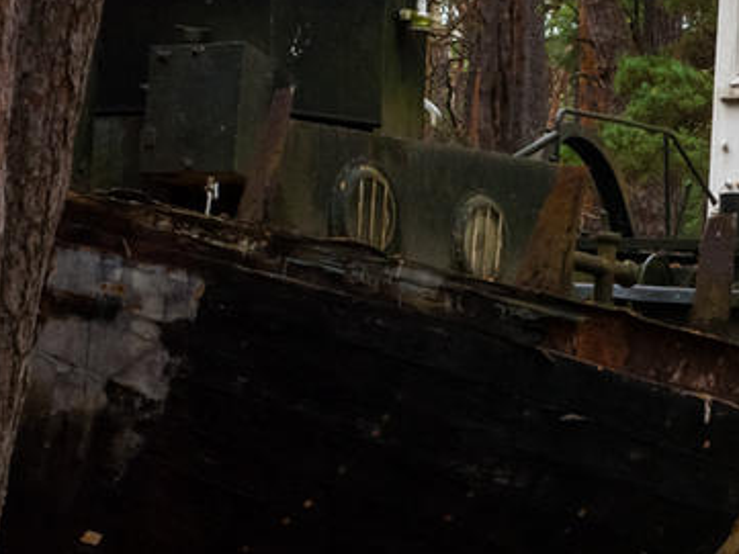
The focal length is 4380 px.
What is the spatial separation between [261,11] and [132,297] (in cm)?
181

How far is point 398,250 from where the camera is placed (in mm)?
12715

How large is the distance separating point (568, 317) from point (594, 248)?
1.61 m

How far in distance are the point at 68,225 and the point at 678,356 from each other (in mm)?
2221

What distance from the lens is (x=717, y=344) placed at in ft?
42.9

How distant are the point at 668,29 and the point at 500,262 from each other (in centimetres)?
4340

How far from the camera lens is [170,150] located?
11975 mm

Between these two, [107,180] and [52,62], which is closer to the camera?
[52,62]

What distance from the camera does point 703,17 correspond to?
51551mm

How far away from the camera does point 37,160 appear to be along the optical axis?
30.1 ft

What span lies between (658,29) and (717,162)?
31.5 metres

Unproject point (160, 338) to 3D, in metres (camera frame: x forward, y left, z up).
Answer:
(11.69, 0.56, -0.16)

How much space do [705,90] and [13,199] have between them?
107 feet

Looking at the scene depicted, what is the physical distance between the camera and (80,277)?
11.6 meters

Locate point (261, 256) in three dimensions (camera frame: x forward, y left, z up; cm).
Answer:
(1166, 29, 5)

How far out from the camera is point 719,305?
13.2 meters

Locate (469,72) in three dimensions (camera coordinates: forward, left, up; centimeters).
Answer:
(6060, -139, 283)

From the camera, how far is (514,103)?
1665 inches

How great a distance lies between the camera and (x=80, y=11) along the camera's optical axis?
951cm
